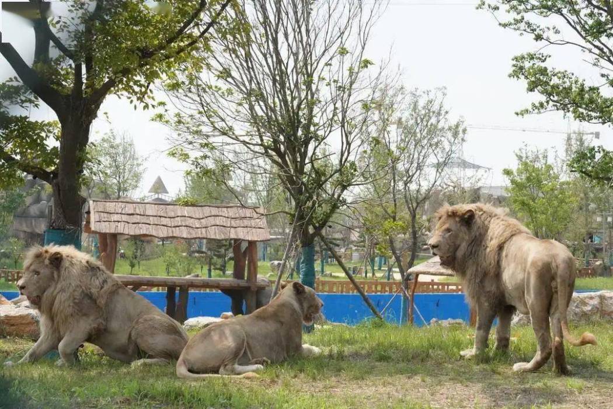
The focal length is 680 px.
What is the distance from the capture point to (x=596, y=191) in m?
52.9

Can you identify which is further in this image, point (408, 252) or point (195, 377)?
point (408, 252)

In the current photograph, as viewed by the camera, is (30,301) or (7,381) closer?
(7,381)

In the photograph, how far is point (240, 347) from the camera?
7.66 meters

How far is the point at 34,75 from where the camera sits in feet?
12.2

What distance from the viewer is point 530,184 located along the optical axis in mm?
34719

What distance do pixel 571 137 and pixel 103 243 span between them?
41590mm

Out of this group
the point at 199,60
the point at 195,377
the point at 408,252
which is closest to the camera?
the point at 195,377

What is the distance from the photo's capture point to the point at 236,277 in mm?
21281

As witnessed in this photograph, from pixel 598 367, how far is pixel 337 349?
3.29m

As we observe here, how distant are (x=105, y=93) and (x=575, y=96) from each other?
1023cm

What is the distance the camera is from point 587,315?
43.2 ft

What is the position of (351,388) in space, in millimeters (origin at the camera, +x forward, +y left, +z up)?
(6656, -440, -1814)

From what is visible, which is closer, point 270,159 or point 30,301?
point 30,301

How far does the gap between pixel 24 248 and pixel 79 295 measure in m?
1.87

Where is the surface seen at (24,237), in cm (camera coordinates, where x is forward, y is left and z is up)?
(1677, 699, -82)

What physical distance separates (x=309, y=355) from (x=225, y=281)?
1140 centimetres

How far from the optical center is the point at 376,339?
966cm

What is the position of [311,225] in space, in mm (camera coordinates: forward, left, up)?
(15188, -111, -479)

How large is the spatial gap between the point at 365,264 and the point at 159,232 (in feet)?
91.2

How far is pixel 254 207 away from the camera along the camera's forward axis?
55.0ft

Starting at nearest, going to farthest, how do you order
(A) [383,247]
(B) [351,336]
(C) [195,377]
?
(C) [195,377] < (B) [351,336] < (A) [383,247]

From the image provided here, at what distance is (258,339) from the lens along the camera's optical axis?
8.03 metres
